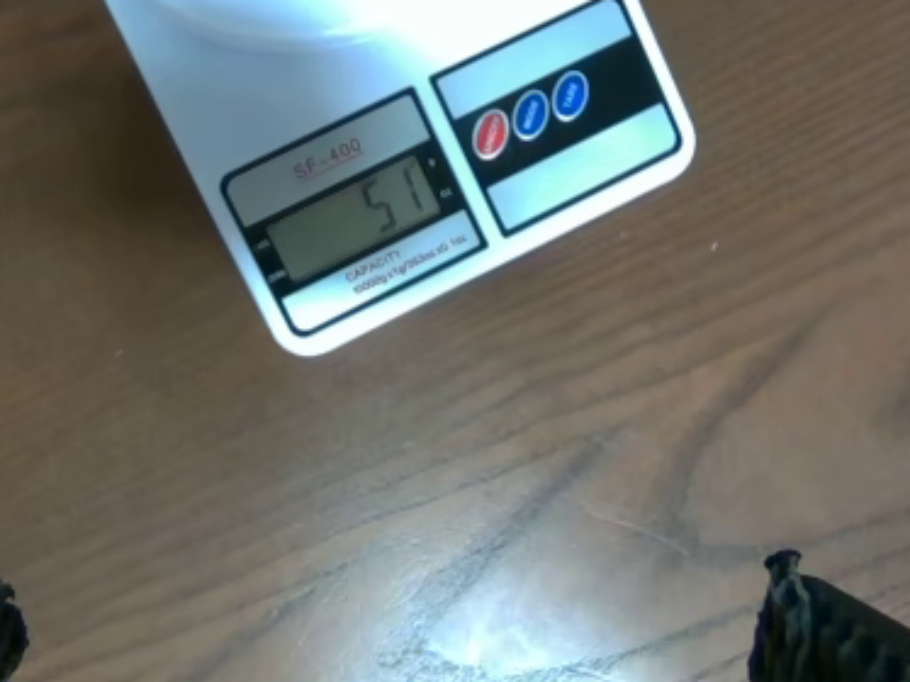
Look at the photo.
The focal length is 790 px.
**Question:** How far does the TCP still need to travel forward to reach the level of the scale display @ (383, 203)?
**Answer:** 17.1 cm

